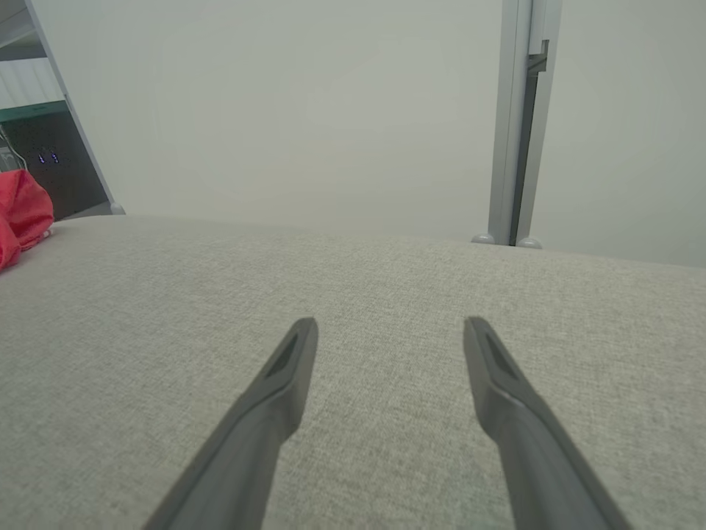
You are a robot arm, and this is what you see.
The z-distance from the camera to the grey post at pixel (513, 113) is nineteen inches.
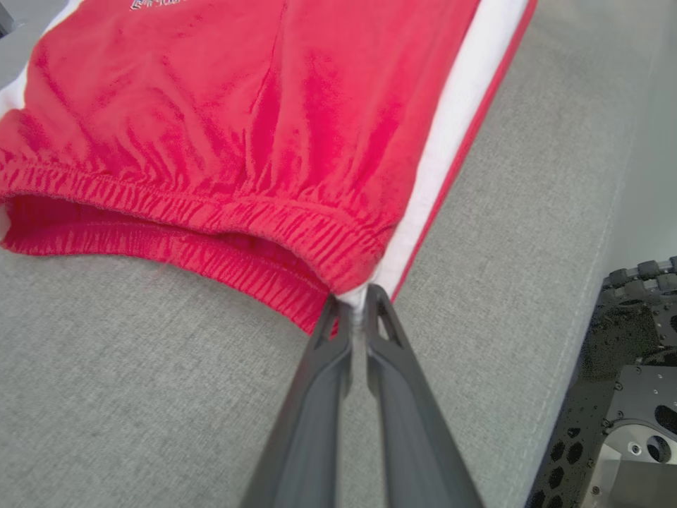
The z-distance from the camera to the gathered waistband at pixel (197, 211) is six inches.
